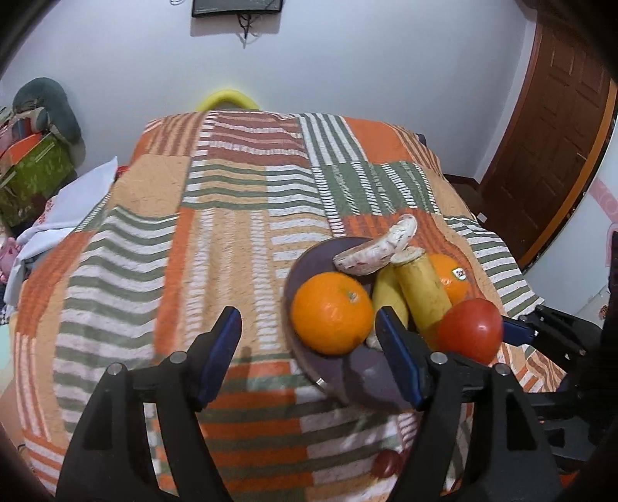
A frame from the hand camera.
> What's the range from the camera to the quilt seen at column 216, row 247, in centimetres? A rough figure will do. Number only.
24
> Between pixel column 170, row 368 and pixel column 478, row 288, which is at greater depth?
pixel column 478, row 288
> From where this photo was taken, how far away is pixel column 404, row 240, in centimetres? A rough figure will do. Number only.
22
> So how far away from us is pixel column 125, row 202 in this picture, in centimetres? A rough figure will do. Number only.
23
> Depth estimate for pixel column 449, row 209, please. Report lengths in centimetres. A rough figure will do. Number only.
39
